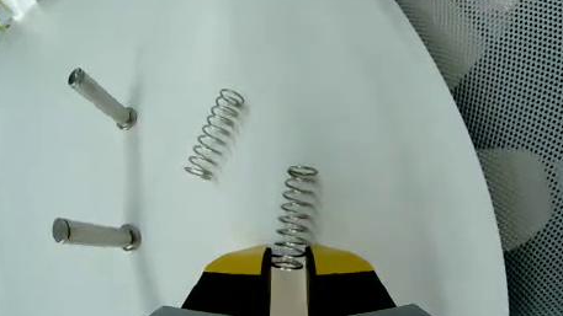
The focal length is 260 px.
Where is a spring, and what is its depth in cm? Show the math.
Pixel: (297, 204)
Endpoints: (280, 215), (315, 222)
Apparent span = sqrt((315 - 280)^2 + (222 - 215)^2) = 36 px
True span: about 1.8 cm
Depth = focal length * true span / apparent span = 260 * 1.8 / 36 = 13.0 cm
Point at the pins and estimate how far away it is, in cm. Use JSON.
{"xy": [96, 234], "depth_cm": 9.7}
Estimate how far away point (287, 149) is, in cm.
14.4
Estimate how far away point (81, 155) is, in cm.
15.3
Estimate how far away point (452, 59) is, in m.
0.175
